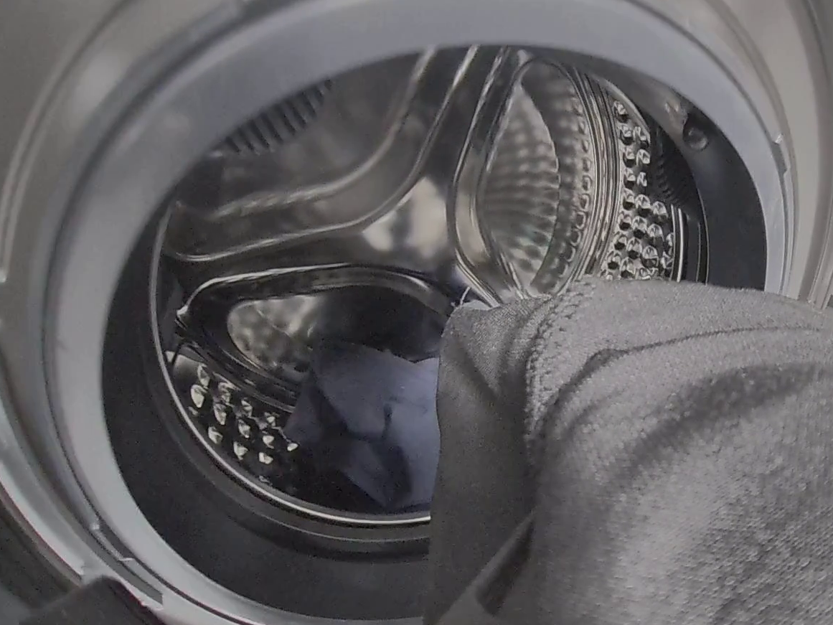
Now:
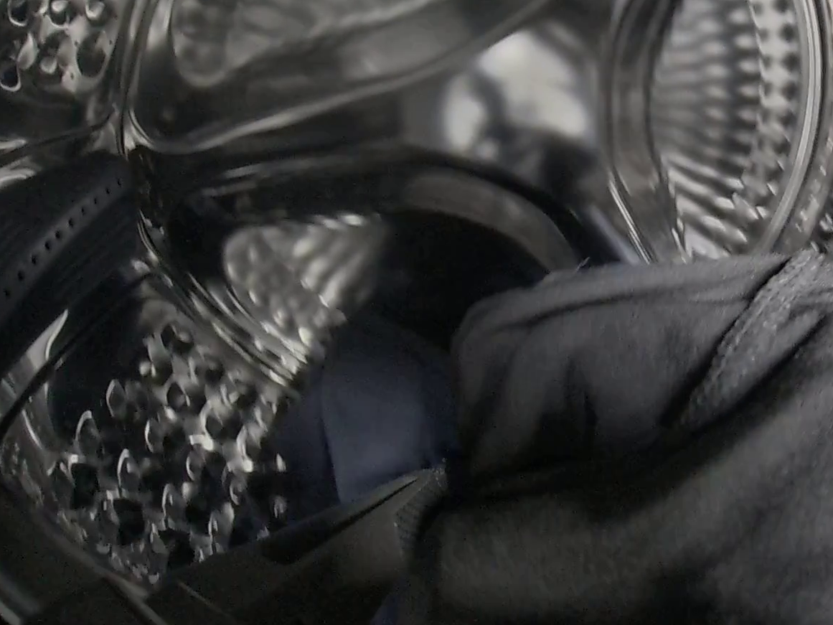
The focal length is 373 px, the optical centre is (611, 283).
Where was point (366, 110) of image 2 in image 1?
[324, 240]
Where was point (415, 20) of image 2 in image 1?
[345, 193]
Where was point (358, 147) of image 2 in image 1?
[321, 260]
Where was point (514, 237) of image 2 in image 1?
[412, 295]
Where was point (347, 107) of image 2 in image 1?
[313, 240]
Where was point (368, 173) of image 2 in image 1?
[327, 273]
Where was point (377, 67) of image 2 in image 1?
[329, 219]
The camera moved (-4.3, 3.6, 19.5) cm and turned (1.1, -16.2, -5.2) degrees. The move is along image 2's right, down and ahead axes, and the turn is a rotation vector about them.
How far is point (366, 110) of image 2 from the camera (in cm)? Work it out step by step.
Match in image 1: (324, 240)
Lens distortion: too large to triangulate
Depth ≈ 15.9 cm
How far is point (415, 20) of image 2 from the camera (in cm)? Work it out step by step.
Match in image 1: (345, 193)
Lens distortion: too large to triangulate
Depth ≈ 14.4 cm
